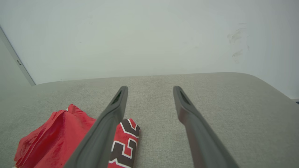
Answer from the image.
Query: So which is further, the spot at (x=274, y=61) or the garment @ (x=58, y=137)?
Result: spot at (x=274, y=61)
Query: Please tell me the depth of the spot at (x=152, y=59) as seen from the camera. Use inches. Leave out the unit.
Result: 25.7
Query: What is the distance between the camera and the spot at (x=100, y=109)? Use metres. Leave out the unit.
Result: 0.316
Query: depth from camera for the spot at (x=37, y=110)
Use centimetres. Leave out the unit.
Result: 35.1
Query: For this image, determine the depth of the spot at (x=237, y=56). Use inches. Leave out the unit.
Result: 22.8
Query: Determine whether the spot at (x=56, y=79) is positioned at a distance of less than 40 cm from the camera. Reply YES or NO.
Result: NO
